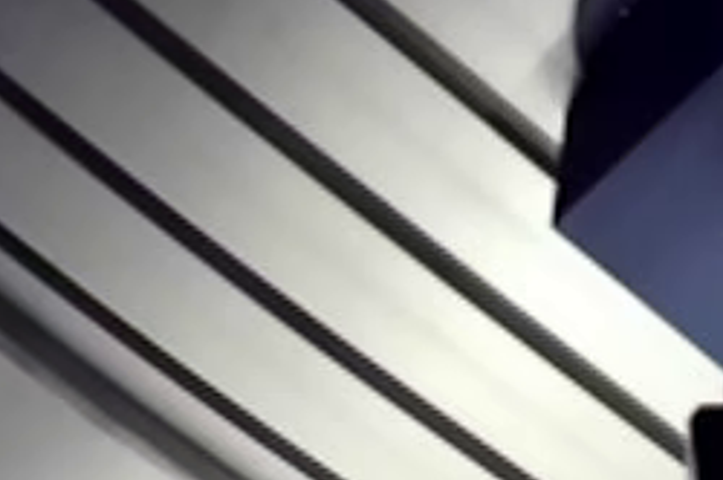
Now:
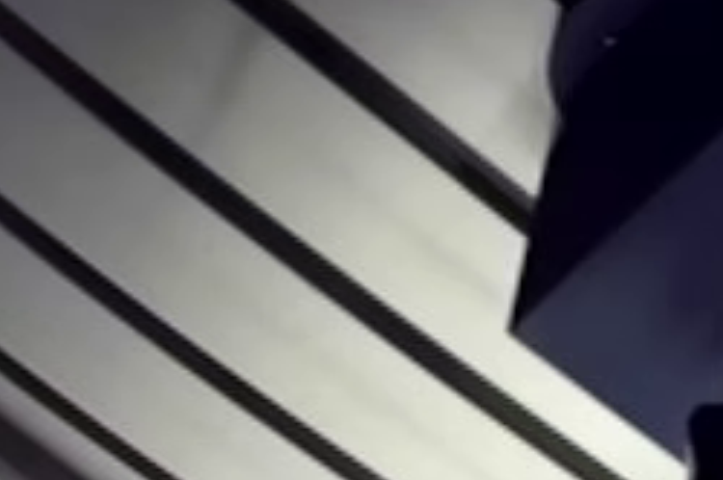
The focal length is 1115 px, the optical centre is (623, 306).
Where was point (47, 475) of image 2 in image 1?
[106, 398]
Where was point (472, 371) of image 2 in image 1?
[502, 296]
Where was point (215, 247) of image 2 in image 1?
[278, 184]
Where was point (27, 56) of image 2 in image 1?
[120, 18]
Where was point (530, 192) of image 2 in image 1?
[555, 138]
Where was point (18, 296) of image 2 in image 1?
[95, 231]
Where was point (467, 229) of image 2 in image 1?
[501, 171]
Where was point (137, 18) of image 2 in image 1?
out of view
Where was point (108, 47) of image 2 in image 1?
[195, 11]
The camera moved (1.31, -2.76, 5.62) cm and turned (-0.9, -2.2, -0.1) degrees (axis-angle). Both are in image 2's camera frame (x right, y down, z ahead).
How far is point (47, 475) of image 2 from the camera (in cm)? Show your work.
Match in image 1: (106, 398)
Lens distortion: too large to triangulate
Depth: about 32.0 cm
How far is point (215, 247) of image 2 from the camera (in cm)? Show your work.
Match in image 1: (278, 184)
Lens distortion: too large to triangulate
Depth: about 27.6 cm
